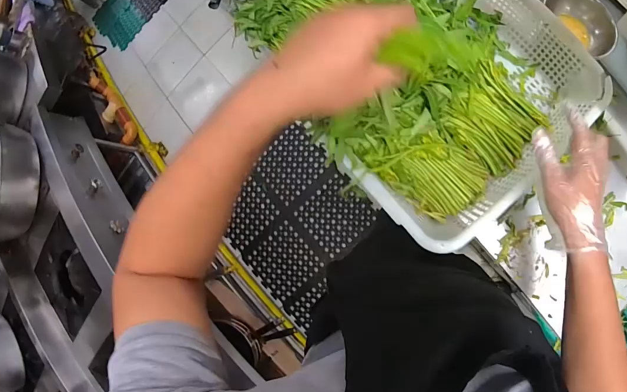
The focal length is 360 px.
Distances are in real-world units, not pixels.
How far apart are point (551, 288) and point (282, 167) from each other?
4.061ft

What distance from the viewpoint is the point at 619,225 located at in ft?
1.671

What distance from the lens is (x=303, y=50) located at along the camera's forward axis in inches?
10.36

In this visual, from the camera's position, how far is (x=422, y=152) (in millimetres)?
533

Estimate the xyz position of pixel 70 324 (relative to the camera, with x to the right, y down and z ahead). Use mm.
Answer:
(-818, 402, 934)

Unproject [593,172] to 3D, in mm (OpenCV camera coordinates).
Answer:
(333, -33, 338)

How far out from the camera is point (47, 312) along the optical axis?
3.232 ft

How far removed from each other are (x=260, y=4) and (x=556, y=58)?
0.526 meters

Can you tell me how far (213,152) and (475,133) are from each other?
42.7 centimetres

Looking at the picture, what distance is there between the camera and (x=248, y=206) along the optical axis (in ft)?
5.408

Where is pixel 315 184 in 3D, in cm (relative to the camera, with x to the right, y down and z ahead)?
(0.8, -5.1, 155.0)

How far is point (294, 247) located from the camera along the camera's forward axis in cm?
158.2

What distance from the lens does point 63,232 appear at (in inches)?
36.87

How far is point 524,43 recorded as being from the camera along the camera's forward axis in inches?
21.76

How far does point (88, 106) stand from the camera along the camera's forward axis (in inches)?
87.14
